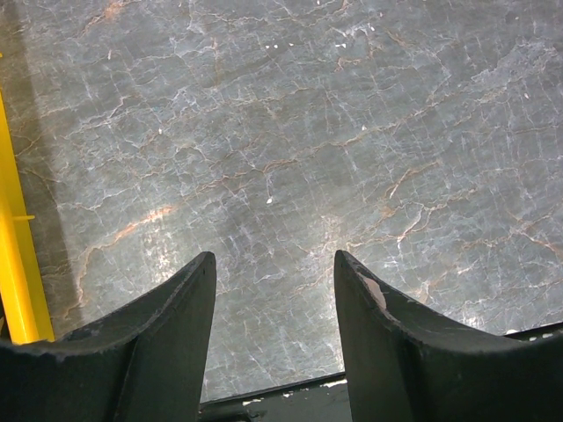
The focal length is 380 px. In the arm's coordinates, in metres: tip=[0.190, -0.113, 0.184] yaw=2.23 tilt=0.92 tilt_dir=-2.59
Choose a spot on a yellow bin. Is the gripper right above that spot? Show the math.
Yellow bin: at (7, 224)
Going straight down, the gripper lands at: (245, 239)
Gap right in the image ≈ -0.155 m
Gap up in the image ≈ 0.014 m
Image right, in the arm's axes = (cos(yaw), sin(yaw)) = (cos(2.23), sin(2.23)) = (-0.612, 0.790)
Image up, in the arm's axes = (-sin(yaw), cos(yaw)) = (-0.790, -0.612)
Move = gap right × image right + gap up × image up = -0.155 × (-0.612, 0.790) + 0.014 × (-0.790, -0.612) = (0.084, -0.131) m
Target = tip + move = (0.190, -0.113) + (0.084, -0.131) = (0.274, -0.244) m
Distance to move = √(0.084² + (-0.131)²) = 0.156 m
Lined up (within 0.02 m)? 0.156 ≥ 0.02, so no
